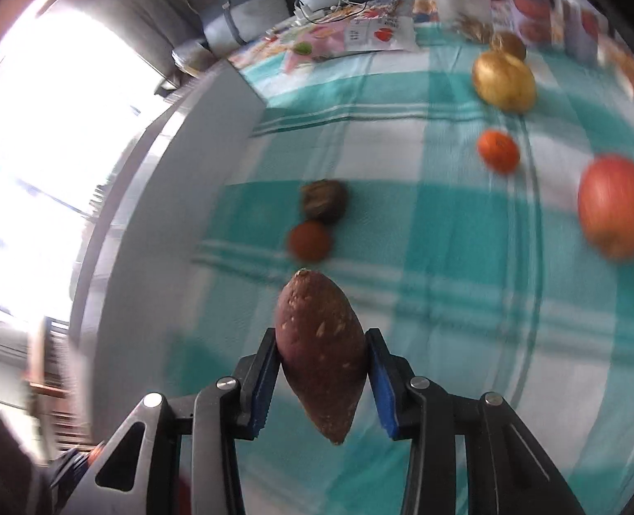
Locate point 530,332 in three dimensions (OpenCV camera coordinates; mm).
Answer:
(125, 42, 105)

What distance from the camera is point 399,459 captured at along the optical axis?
0.111 metres

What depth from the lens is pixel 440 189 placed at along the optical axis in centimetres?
16.5

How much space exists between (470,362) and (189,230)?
292 millimetres

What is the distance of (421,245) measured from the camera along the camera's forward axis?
15.9 centimetres

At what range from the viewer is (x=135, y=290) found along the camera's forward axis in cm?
21.6

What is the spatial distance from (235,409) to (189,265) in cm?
24.5

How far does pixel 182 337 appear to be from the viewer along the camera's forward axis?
239 millimetres

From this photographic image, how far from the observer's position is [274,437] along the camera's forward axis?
153 millimetres

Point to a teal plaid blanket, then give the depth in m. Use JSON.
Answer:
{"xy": [440, 275], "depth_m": 0.145}

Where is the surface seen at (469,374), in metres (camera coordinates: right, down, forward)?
(0.088, 0.066, 0.115)

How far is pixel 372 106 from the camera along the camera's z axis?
23.1 centimetres

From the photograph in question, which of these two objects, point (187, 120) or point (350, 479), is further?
point (187, 120)

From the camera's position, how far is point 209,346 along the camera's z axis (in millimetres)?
215

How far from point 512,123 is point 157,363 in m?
0.452

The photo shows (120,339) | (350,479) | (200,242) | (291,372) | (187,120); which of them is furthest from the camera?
(200,242)

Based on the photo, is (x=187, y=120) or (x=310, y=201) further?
(x=187, y=120)

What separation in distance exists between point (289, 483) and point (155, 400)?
146 mm
